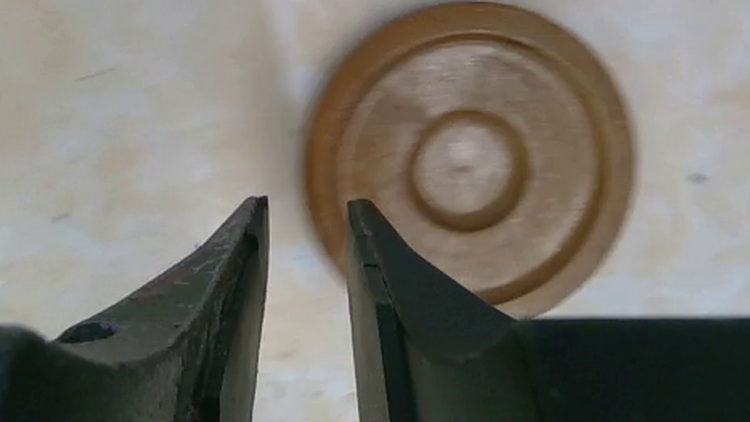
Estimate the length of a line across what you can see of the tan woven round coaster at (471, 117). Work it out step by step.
True span: about 10.8 cm
Edge pixels: (315, 108), (629, 191)
Span in pixels = sqrt((629 - 315)^2 + (191 - 108)^2) = 325 px
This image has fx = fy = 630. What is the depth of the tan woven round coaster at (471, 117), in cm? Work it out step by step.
Depth = focal length * true span / span in pixels = 630 * 10.8 / 325 = 20.9 cm
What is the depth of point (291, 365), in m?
0.223
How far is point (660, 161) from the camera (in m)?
0.216
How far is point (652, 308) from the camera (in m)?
0.223
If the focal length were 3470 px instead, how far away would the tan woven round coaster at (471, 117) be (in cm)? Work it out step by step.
Depth = focal length * true span / span in pixels = 3470 * 10.8 / 325 = 115.3 cm
